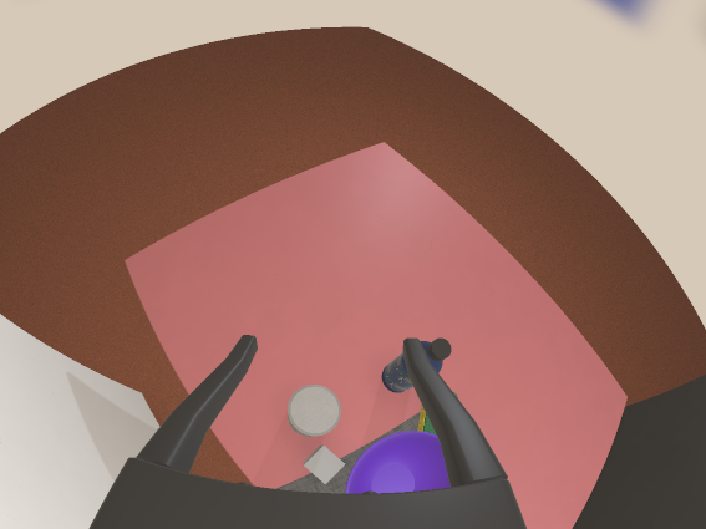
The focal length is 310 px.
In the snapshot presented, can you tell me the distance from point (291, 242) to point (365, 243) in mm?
165

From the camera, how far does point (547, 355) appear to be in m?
0.63

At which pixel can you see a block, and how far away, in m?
[323,463], 0.392 m

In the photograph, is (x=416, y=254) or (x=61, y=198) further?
(x=61, y=198)

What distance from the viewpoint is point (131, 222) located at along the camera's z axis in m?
1.44

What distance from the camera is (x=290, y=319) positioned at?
22.01 inches

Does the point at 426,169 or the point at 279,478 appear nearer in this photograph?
the point at 279,478

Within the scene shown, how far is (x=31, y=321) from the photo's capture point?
0.97m

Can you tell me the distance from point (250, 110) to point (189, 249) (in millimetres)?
2109

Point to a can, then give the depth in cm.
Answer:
(314, 411), 37.9 cm

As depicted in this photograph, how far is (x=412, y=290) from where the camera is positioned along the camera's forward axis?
0.65 m

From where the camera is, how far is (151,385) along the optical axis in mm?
1043

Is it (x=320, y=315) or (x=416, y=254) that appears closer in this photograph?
(x=320, y=315)

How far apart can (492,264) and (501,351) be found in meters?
0.24

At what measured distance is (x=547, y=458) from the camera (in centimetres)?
48.4

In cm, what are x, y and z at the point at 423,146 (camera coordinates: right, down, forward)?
(59.2, -98.5, 237.7)

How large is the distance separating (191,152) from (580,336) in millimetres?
2322

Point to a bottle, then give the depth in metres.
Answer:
(397, 370), 0.460 metres

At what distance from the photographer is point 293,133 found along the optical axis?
2118mm

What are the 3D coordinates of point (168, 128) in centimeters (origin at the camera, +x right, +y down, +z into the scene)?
(-143.7, -107.0, 193.4)
